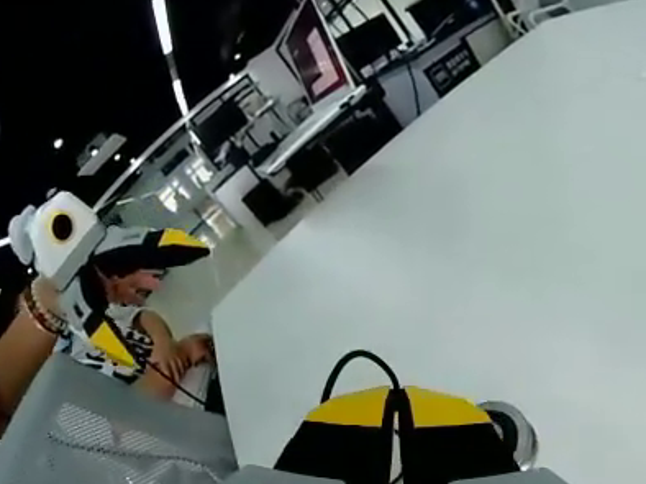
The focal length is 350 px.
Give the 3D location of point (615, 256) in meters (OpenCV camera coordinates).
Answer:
(0.172, 0.013, 0.153)

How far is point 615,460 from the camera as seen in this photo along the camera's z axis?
0.09 m

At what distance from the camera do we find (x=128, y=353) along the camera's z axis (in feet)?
0.67

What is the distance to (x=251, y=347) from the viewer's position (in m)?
0.38

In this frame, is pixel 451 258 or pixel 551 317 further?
pixel 451 258

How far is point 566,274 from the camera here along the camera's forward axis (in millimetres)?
174

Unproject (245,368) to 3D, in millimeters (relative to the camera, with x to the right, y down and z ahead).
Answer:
(-87, 134, 350)

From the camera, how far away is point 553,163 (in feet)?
0.84

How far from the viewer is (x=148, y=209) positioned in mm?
4484

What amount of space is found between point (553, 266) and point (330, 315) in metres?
0.20

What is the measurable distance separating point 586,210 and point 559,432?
0.527ft

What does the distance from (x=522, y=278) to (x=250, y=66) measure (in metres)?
4.99

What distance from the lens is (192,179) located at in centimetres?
450.4

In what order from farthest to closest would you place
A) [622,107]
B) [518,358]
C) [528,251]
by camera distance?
[622,107]
[528,251]
[518,358]

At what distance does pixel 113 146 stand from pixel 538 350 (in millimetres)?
4697

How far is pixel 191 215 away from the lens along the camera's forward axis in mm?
4604

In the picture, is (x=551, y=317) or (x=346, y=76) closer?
(x=551, y=317)

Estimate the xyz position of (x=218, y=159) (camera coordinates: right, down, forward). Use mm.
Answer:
(-1122, -826, 3480)

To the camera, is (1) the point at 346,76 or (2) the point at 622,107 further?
(1) the point at 346,76

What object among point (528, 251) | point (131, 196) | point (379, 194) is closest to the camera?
point (528, 251)

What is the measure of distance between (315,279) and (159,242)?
0.604 feet

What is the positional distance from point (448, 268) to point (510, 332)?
0.09 meters

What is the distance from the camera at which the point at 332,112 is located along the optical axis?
62.8 cm
